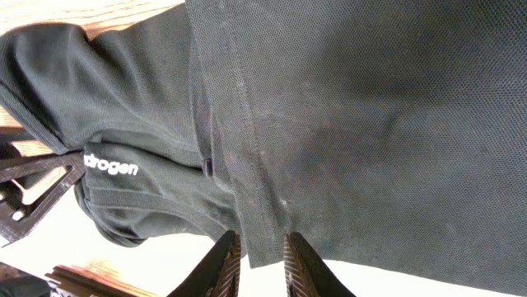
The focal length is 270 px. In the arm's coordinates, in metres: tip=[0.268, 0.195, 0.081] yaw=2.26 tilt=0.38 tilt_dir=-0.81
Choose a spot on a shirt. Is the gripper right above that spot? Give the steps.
Shirt: at (346, 124)
Where the gripper would land: (309, 153)
Error right in the picture ≈ 0.019 m
Error up in the picture ≈ 0.021 m
Picture right, in the arm's axes = (cos(yaw), sin(yaw)) = (cos(2.26), sin(2.26)) = (-0.636, 0.772)
Picture up, in the arm's axes = (-sin(yaw), cos(yaw)) = (-0.772, -0.636)
Move = error right × picture right + error up × picture up = 0.019 × (-0.636, 0.772) + 0.021 × (-0.772, -0.636) = (-0.028, 0.001) m
New position = tip + move = (0.268, 0.195) + (-0.028, 0.001) = (0.240, 0.196) m
Length of the move = √((-0.028)² + 0.001²) = 0.028 m
Lined up (within 0.02 m)? 0.028 ≥ 0.02, so no
